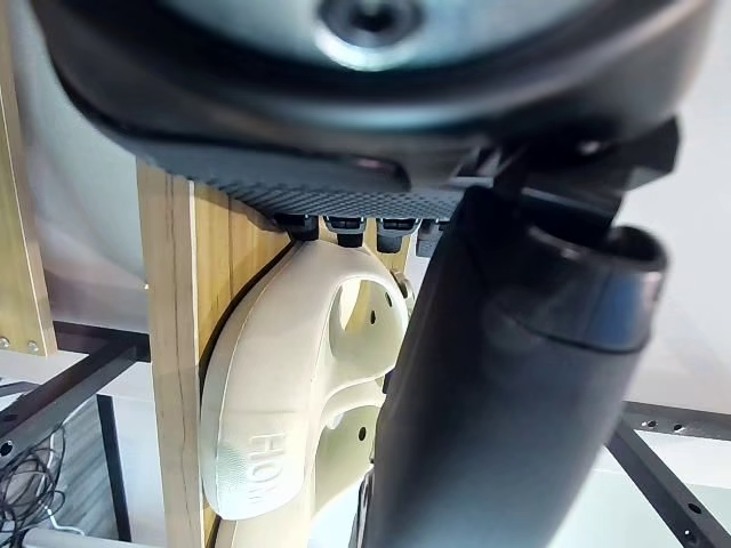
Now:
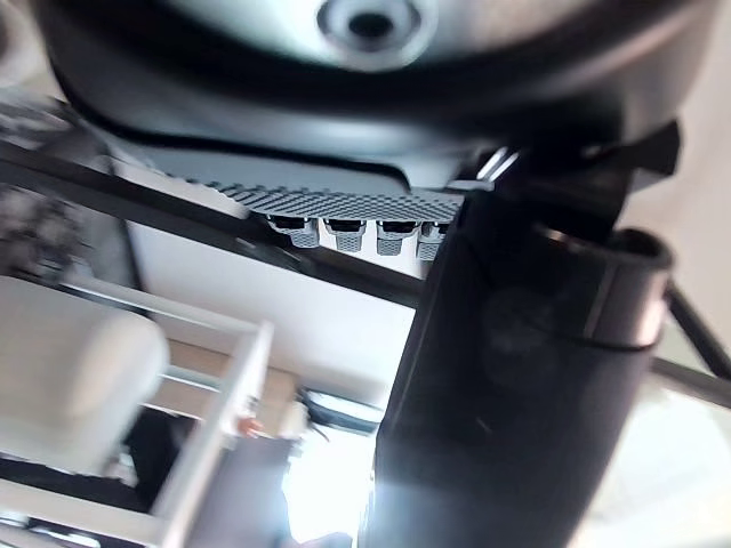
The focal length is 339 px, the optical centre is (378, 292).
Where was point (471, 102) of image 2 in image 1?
on the gripper
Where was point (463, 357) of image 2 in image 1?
on the gripper
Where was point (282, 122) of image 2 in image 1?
moved
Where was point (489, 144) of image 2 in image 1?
on the gripper
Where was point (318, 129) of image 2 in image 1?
moved
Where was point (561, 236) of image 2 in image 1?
moved
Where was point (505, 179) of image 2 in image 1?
on the gripper
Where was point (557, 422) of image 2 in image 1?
moved
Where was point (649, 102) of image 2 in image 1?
on the gripper
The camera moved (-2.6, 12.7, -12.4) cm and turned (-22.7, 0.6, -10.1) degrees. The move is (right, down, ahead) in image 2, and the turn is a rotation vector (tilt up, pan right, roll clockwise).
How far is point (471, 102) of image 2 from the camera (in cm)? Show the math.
In image 1: it moves with the camera, so can't triangulate
Depth ≈ 4.2 cm
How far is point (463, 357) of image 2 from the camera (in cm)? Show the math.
In image 1: it moves with the camera, so can't triangulate
Depth ≈ 5.5 cm
